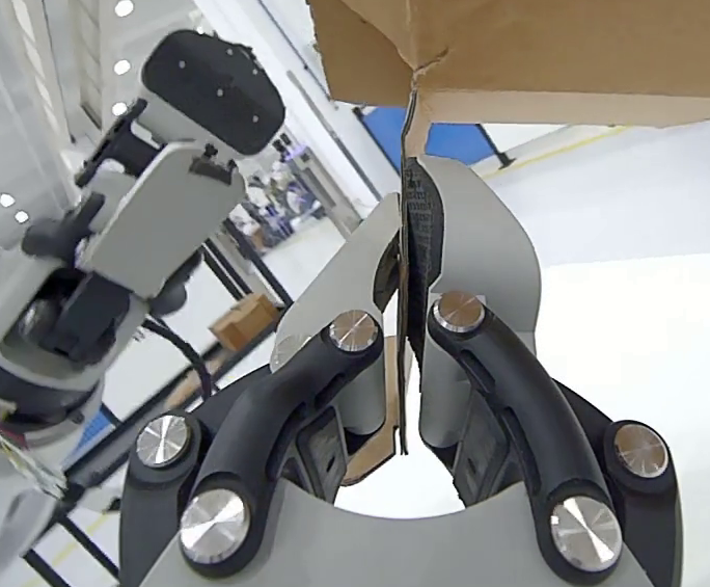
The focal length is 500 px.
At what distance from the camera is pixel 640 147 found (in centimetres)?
242.3

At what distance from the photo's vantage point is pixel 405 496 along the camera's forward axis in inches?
19.20

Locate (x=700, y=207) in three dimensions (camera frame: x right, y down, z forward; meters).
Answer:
(1.241, -0.278, 1.674)

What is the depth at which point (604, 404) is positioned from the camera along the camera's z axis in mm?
401

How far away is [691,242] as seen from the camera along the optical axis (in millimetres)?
1555

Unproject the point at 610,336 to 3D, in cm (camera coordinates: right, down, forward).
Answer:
(22.9, 4.6, 45.4)

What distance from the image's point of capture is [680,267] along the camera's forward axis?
45.4 centimetres

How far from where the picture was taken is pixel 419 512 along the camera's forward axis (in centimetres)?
45.9

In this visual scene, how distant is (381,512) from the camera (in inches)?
19.39

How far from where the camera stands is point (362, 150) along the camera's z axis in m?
4.298

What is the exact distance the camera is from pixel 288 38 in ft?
12.655
